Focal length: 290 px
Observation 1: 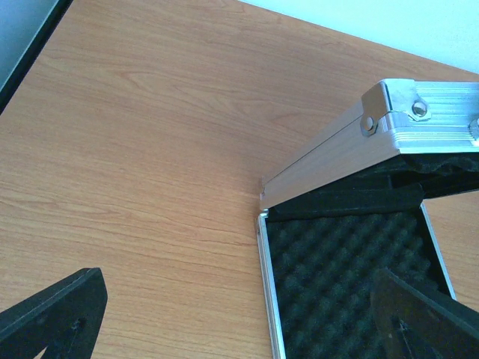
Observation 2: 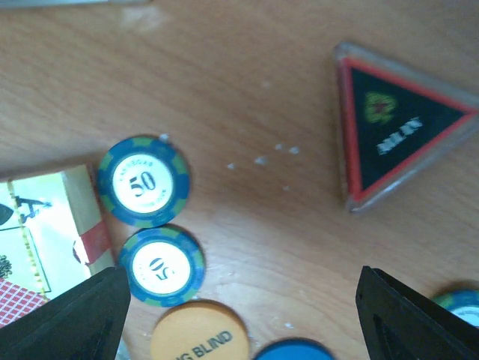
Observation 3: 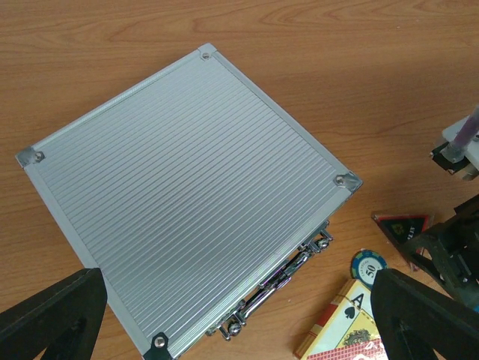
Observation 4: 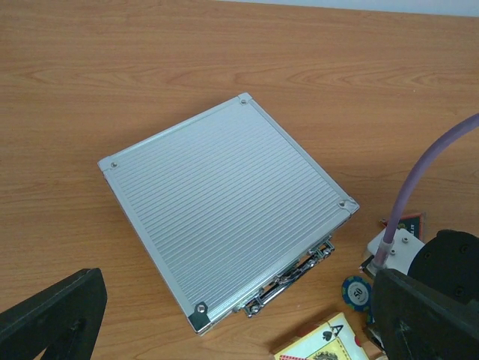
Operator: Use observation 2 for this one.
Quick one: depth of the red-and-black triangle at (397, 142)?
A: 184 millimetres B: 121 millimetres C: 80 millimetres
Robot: B
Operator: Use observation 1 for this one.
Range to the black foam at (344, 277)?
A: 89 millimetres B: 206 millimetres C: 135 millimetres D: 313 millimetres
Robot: D
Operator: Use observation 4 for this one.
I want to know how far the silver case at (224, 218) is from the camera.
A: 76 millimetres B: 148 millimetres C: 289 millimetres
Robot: C
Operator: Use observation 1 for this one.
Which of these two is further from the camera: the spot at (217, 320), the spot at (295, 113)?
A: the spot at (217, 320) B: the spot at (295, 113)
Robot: B
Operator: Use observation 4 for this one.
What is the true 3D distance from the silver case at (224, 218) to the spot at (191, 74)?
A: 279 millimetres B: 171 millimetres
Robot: A
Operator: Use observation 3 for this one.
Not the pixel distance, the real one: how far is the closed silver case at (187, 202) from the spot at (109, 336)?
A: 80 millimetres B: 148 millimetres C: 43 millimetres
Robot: B
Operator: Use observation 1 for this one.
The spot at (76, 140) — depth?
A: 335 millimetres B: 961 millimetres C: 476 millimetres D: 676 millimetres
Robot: A
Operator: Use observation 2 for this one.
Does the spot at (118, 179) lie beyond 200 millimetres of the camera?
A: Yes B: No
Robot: B
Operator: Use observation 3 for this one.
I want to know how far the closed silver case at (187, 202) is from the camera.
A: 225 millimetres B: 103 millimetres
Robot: A
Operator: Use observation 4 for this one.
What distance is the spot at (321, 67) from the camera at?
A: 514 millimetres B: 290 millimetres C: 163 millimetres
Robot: A
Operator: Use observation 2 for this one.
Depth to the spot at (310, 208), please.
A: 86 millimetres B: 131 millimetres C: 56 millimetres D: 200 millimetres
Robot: B
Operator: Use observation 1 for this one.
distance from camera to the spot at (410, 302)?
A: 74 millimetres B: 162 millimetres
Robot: A
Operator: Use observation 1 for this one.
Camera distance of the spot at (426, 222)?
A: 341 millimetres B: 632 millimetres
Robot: A
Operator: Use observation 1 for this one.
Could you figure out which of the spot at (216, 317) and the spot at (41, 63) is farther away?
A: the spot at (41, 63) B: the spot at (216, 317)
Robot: A
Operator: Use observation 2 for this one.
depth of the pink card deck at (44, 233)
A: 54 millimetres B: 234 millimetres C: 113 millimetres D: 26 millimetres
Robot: C
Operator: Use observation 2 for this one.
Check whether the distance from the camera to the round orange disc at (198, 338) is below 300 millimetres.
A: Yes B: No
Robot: A
